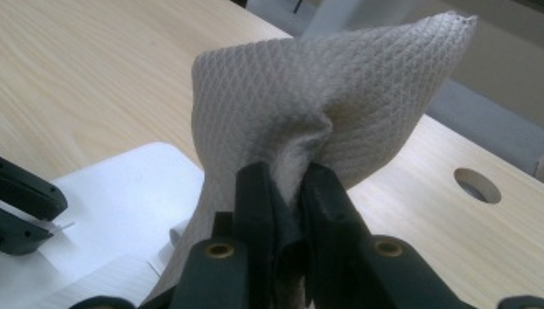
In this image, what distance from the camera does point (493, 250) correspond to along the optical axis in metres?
0.312

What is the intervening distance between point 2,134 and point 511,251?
423mm

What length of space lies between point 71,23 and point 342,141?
0.407 m

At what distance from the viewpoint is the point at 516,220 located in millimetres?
355

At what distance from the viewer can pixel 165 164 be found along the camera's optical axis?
0.257m

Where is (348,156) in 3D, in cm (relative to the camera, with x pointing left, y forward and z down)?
(-2.1, 10.2, 0.1)

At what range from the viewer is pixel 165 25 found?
45.1 centimetres

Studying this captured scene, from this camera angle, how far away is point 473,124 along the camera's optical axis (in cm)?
205.4

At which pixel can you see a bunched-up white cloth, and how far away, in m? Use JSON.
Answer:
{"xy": [330, 76], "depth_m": 0.092}

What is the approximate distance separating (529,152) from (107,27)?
2.222 m

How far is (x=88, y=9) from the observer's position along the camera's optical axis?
16.88 inches

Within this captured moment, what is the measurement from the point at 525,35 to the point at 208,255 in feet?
5.220

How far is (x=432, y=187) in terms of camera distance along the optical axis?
35.5 cm

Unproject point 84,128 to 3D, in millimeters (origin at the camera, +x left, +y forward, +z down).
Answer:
(152, 282, -21)

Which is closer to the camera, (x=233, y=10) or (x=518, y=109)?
(x=233, y=10)

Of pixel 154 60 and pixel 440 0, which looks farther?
pixel 440 0

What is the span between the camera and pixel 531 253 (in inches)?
12.73

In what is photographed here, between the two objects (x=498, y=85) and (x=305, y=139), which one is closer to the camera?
(x=305, y=139)
